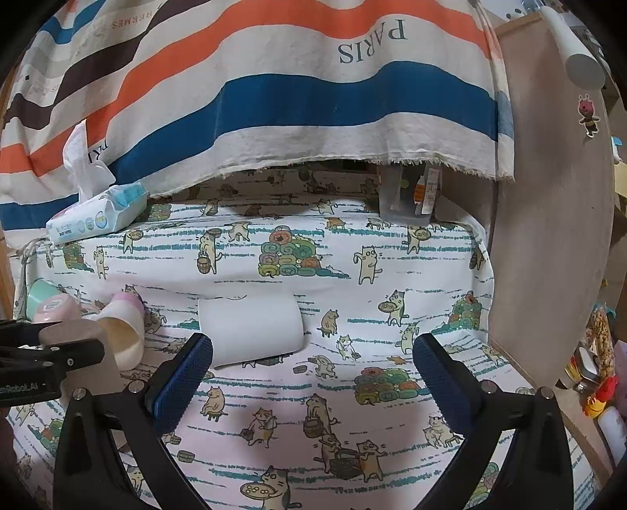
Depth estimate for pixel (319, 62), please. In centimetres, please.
22.4
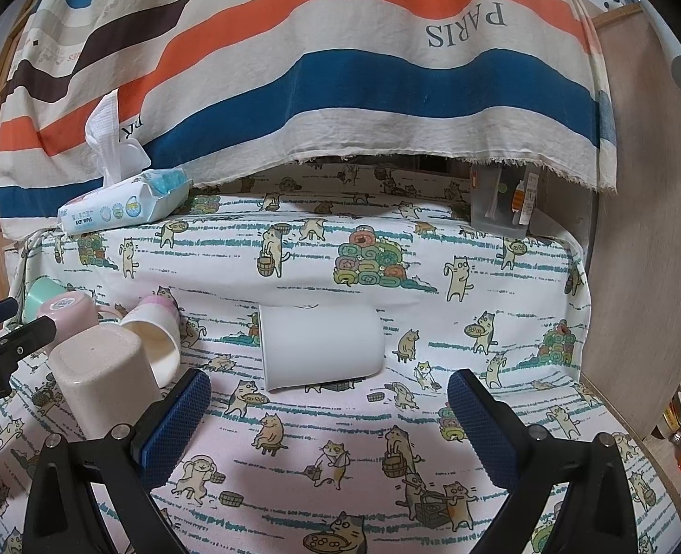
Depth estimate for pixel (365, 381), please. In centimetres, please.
27.6
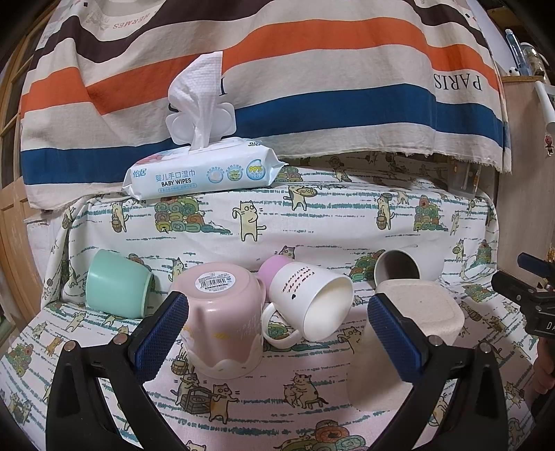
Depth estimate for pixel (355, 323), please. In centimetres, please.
23.8
